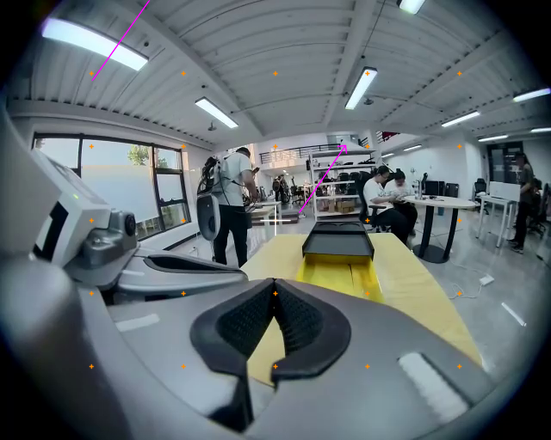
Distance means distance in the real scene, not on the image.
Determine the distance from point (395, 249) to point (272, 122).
10.96 m

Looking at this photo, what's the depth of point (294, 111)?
7.58 m

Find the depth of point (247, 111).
7.07 m

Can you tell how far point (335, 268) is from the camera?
1.02 m

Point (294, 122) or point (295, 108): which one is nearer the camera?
point (295, 108)

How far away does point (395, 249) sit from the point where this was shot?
1.12 m

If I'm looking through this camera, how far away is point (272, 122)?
8.89 m

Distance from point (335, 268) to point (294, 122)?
11.38 m

